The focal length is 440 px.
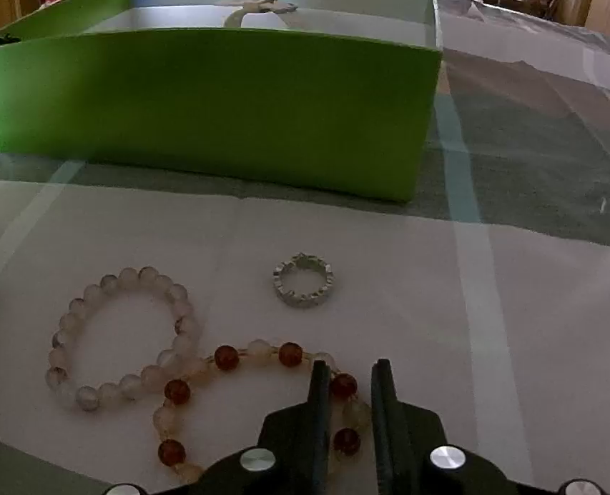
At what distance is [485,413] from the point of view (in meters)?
0.123

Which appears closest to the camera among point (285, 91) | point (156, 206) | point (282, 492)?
point (282, 492)

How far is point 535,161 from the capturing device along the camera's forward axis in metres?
0.238

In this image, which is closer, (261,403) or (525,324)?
(261,403)

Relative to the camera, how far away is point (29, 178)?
0.215m

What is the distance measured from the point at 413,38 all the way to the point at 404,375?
9.61 inches

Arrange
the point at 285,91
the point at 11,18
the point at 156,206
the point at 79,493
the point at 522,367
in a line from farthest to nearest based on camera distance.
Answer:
the point at 11,18
the point at 156,206
the point at 285,91
the point at 522,367
the point at 79,493

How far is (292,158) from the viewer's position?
193 millimetres

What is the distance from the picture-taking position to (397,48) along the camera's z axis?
0.149 m

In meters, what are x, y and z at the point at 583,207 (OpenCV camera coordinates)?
(0.152, -0.023, 0.206)

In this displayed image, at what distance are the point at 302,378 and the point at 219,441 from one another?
0.108 feet

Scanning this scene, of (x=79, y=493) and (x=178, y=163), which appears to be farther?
(x=178, y=163)

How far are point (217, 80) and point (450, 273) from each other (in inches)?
4.91

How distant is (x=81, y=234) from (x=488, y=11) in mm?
675

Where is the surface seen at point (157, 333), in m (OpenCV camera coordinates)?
(-0.051, 0.029, 0.145)

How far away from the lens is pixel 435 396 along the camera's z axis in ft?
0.422

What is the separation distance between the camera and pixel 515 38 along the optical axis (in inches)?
15.79

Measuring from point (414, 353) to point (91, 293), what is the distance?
0.394 feet

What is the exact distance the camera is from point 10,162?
228mm

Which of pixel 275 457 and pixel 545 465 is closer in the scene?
pixel 275 457

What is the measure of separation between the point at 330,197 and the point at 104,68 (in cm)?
12.5

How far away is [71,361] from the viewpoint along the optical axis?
0.437 feet

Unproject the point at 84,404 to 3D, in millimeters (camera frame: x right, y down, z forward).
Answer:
(-71, 48, 121)
